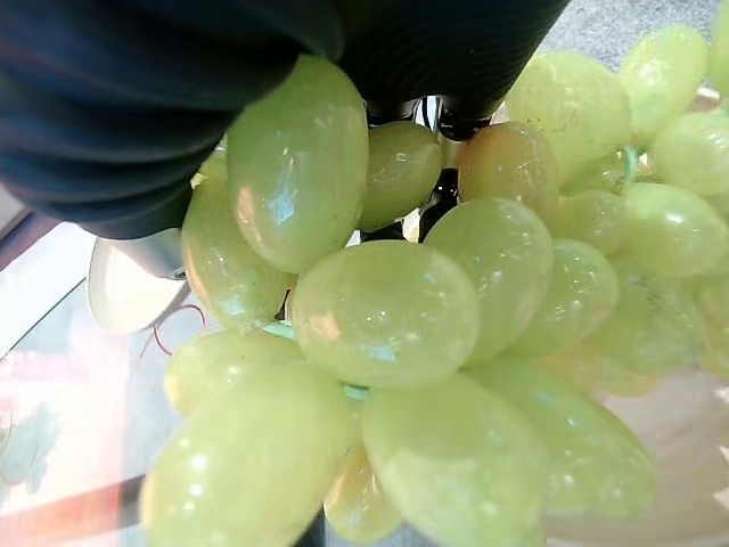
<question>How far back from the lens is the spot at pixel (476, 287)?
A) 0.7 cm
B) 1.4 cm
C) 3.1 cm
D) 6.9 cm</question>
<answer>D) 6.9 cm</answer>
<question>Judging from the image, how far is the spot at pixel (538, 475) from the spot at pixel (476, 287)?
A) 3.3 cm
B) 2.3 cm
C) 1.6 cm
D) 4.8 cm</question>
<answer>A) 3.3 cm</answer>
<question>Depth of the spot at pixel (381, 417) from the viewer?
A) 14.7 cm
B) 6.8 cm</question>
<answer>B) 6.8 cm</answer>
